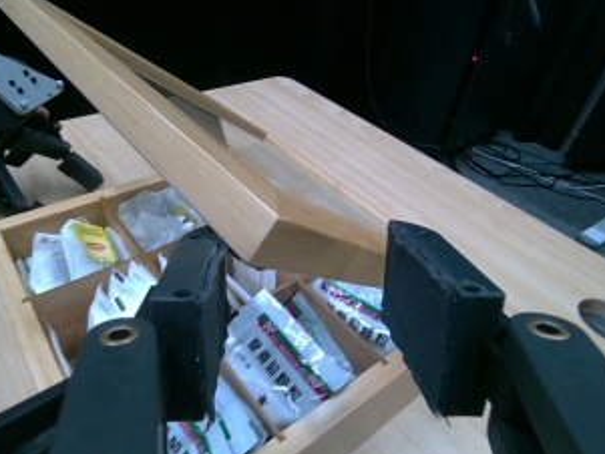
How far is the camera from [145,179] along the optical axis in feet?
1.070

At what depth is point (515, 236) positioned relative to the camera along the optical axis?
1.521 ft

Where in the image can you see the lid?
[177,155]

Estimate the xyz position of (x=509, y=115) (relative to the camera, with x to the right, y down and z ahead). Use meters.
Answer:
(0.972, -0.528, 2.127)

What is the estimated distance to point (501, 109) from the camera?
1.999 meters

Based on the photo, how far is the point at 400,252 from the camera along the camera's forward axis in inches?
3.64

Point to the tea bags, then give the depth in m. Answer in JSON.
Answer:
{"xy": [286, 352], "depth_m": 0.228}

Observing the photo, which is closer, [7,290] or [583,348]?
[583,348]

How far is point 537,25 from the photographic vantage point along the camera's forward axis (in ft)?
4.838

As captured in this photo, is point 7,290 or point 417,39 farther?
point 417,39

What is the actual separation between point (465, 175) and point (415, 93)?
42.5cm

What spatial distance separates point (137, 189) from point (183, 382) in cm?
27.0

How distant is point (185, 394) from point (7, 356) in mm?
276

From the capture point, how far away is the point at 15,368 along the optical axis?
273 mm

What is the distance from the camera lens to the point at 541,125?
214.0 centimetres

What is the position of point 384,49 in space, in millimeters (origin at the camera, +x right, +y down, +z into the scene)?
(309, -674, 1673)

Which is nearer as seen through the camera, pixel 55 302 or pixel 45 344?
pixel 45 344

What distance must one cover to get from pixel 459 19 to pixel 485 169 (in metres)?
0.682

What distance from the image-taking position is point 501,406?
7.2 cm
